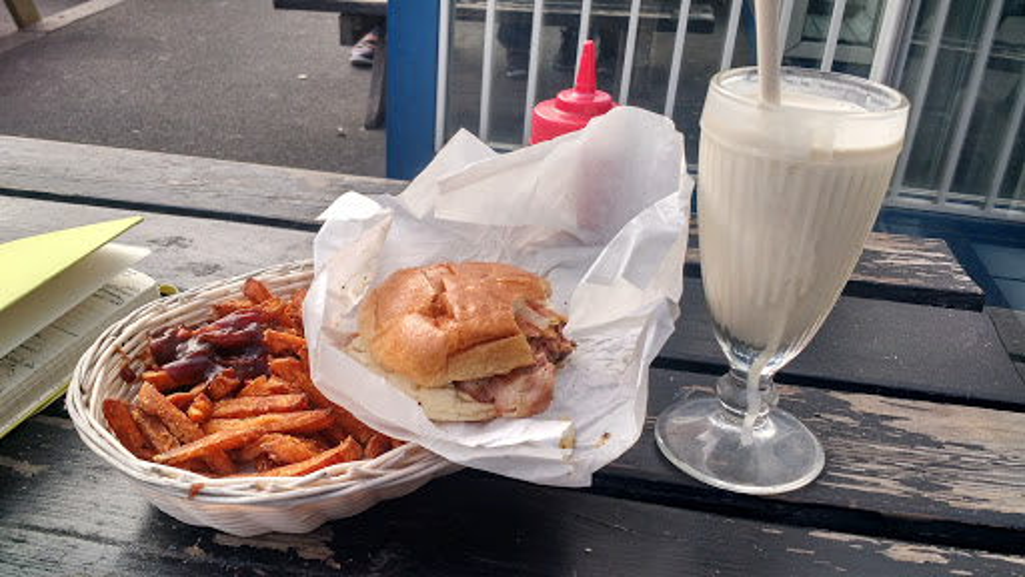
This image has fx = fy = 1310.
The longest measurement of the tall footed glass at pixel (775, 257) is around 206 mm.
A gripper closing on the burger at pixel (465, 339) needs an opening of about 102 mm.
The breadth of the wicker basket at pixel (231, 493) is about 140 mm.
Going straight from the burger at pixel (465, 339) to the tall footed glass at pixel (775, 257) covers 155 mm.
